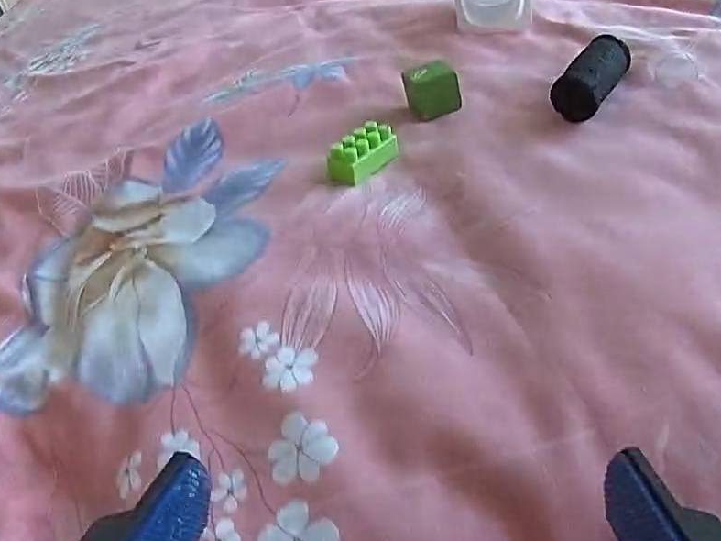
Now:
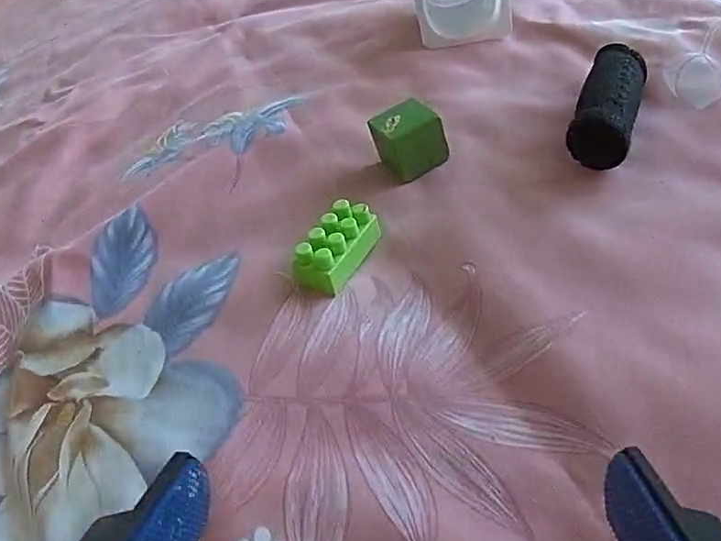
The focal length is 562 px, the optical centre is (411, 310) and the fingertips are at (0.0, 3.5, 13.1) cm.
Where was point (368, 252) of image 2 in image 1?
[386, 160]
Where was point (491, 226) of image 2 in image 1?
[483, 150]
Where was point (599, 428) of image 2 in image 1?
[536, 277]
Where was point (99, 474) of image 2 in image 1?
[143, 291]
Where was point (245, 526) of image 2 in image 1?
[252, 319]
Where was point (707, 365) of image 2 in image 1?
[631, 247]
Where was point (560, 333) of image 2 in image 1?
[518, 217]
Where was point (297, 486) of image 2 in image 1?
[297, 296]
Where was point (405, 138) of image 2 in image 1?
[427, 85]
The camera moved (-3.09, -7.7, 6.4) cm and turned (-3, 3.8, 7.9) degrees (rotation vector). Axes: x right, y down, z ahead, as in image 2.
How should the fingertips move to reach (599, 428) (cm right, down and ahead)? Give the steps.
Match in image 1: (536, 277)
Lens distortion: small
Corrected for the turn = (536, 277) rotated by (3, -3.8, -7.9) degrees = (490, 234)
Parallax in y = 234 - 428 = -194 px
Pixels from centre = 234 - 310 = -76 px
Depth = (focal length * move down - pixels from centre * move ahead) / parallax = (562 * (-7.7) - (-76) * 6.4) / (-194) = (-4327.4 - (-486.4)) / (-194) = -3841 / (-194) = 19.8 cm
Right of the camera: about 7.0 cm
Down from the camera: about 4.4 cm
Offset = (right, down, depth) - fingertips = (7.0, 4.4, 19.8) - (0.0, 3.5, 13.1) = (7.0, 0.9, 6.7) cm
Between the fingers? no
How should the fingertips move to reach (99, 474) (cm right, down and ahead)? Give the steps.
Match in image 1: (143, 291)
Lens distortion: too large to triangulate
Estimated depth: about 21.5 cm
Right of the camera: about -13.9 cm
Down from the camera: about 7.3 cm
Offset = (right, down, depth) - fingertips = (-13.9, 7.3, 21.5) - (0.0, 3.5, 13.1) = (-13.9, 3.8, 8.4) cm
Between the fingers? no
